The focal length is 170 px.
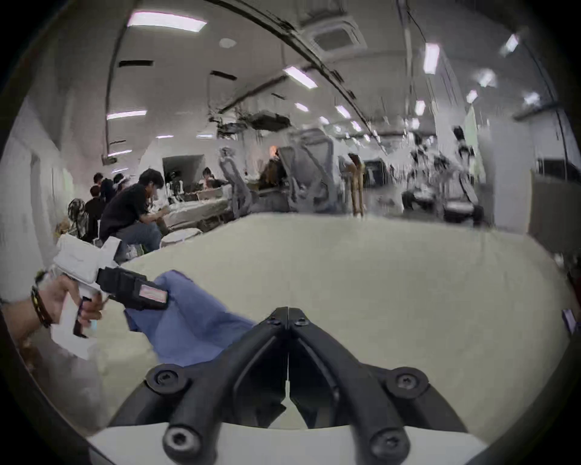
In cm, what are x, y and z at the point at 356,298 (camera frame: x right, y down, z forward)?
(13.8, 13.8, 32.8)

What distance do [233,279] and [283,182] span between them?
144.5cm

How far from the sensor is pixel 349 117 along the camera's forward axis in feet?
20.44

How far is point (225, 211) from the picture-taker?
199.5 centimetres

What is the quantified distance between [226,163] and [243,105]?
22.416 feet

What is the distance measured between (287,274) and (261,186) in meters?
1.55

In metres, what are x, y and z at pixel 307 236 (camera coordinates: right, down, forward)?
(0.071, 0.018, 0.727)

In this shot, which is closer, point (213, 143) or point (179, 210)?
point (179, 210)

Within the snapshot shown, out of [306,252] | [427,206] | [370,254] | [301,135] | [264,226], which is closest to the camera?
[370,254]

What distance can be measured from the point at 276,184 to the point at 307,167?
51.6cm

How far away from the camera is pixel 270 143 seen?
6998mm

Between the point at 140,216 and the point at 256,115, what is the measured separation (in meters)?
6.37

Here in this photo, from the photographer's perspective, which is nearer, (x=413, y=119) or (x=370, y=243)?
(x=370, y=243)

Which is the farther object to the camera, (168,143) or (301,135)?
(168,143)

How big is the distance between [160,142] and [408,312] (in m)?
7.88

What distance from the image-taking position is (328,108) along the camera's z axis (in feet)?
19.77

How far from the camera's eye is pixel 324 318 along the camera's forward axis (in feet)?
0.94

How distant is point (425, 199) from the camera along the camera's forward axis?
2.66 metres

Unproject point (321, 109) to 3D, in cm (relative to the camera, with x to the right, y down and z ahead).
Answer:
(133.1, -532.0, 611.8)

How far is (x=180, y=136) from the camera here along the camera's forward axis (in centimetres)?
534.7

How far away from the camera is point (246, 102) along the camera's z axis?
599.1cm

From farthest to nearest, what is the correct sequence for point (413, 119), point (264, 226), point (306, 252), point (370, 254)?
point (413, 119) → point (264, 226) → point (306, 252) → point (370, 254)

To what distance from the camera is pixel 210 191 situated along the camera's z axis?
116.12 inches
